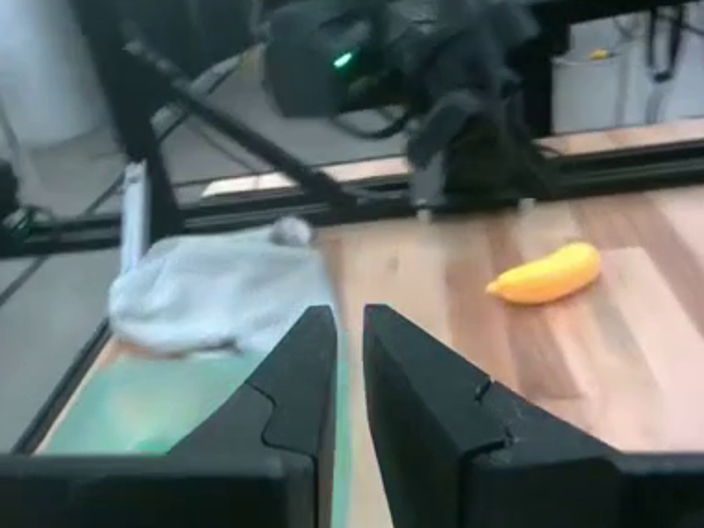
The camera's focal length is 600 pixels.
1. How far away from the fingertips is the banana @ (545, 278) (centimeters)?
about 43.3 centimeters
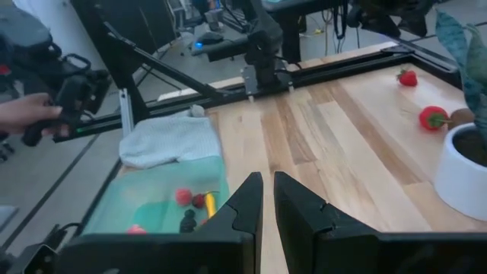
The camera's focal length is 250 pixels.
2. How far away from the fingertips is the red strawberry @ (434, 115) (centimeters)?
about 43.1 centimeters
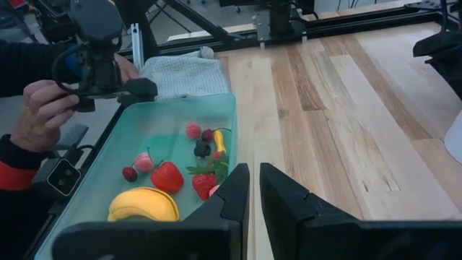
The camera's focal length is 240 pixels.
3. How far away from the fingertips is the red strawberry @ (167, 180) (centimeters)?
about 23.6 centimeters
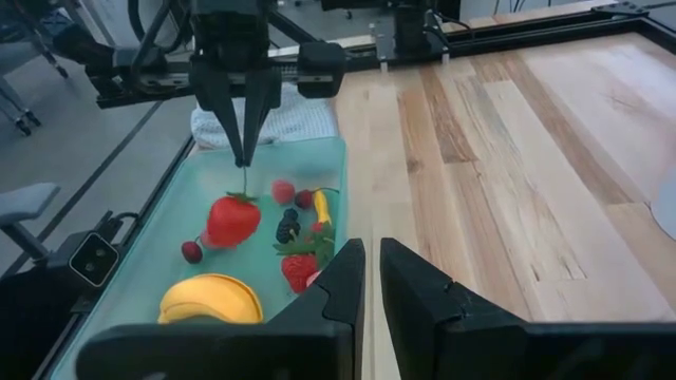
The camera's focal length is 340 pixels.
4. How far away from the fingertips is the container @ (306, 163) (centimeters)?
about 30.0 centimeters
